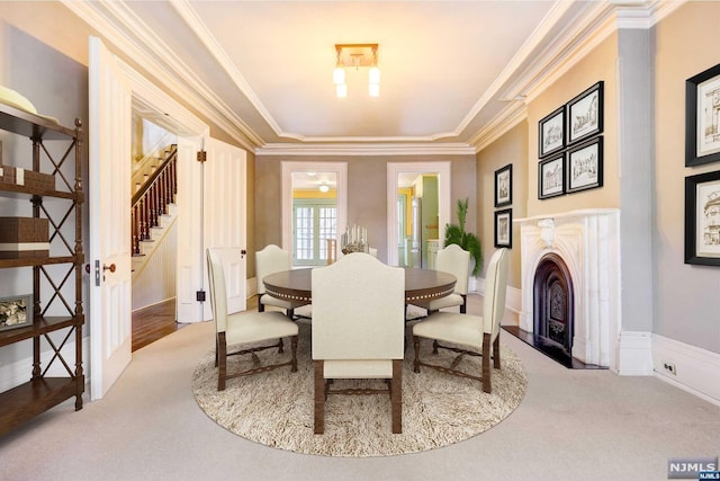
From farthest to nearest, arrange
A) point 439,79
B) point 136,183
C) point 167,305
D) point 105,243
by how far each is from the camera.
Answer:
1. point 136,183
2. point 167,305
3. point 439,79
4. point 105,243

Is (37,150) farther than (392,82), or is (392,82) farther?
(392,82)

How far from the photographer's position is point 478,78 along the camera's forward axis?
349 centimetres

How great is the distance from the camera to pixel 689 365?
2.14 m

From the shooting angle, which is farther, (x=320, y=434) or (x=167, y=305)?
(x=167, y=305)

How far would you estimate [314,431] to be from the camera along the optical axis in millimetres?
1715

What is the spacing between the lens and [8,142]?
1.88 m

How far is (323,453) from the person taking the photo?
61.7 inches

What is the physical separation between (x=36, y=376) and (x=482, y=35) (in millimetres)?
3900

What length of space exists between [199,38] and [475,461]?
134 inches

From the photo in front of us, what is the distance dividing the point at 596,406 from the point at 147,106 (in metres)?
4.14

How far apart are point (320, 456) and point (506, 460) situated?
2.81ft

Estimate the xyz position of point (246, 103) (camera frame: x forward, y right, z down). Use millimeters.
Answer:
(4016, -1360, -1652)

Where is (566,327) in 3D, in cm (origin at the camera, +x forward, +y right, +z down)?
(294, 182, 76)

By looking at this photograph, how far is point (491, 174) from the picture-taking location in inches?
209

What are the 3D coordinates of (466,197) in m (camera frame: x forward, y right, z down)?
(5.94, 1.89, -0.76)

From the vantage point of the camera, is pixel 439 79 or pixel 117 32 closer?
pixel 117 32

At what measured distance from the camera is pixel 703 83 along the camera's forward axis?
2.03 metres

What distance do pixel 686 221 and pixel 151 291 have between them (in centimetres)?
612

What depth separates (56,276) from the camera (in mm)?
2166

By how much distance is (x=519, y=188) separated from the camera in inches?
174

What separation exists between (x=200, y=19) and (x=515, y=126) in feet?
12.6

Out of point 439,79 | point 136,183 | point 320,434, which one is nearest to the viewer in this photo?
point 320,434
